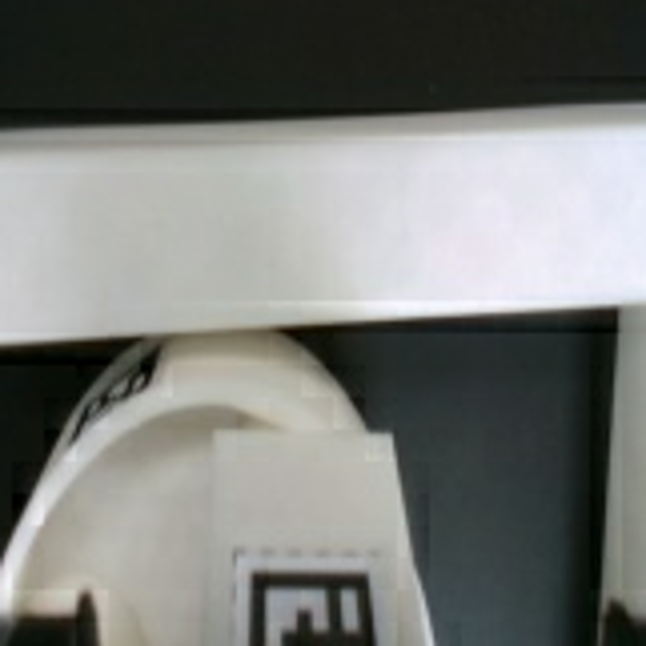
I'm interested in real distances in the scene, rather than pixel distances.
I'm wondering how far the point at (x=547, y=415) is from the point at (x=395, y=270). Roughly is fine. Answer: I'd say 6 cm.
Quick one: how much further out is the point at (x=439, y=575) than the point at (x=170, y=170)? Roughly is fine. Answer: That's about 5 cm.
Please report the distance between the lens and the point at (x=435, y=298). Roughly is fine. Answer: 13 cm from the camera.
Need the farther of the point at (x=547, y=415) and the point at (x=62, y=174) from the camera. Answer: The point at (x=547, y=415) is deeper.
Out of the point at (x=86, y=567) and the point at (x=395, y=270), which one is the farther away? Answer: The point at (x=86, y=567) is further away.
What's the length of the vector from the point at (x=170, y=170) to the point at (x=86, y=567)? Roughly is fine. Answer: Best guess: 6 cm.
